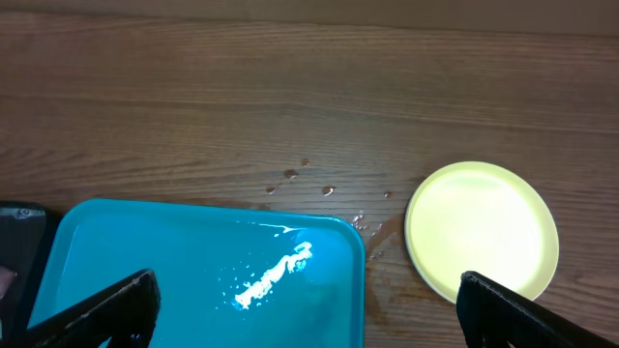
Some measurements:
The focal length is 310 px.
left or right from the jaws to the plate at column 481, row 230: Right.
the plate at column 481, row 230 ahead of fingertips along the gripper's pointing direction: 0.273m.
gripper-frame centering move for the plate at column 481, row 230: Right 0.228m, down 0.169m.
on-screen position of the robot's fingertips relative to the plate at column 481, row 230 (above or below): Below.
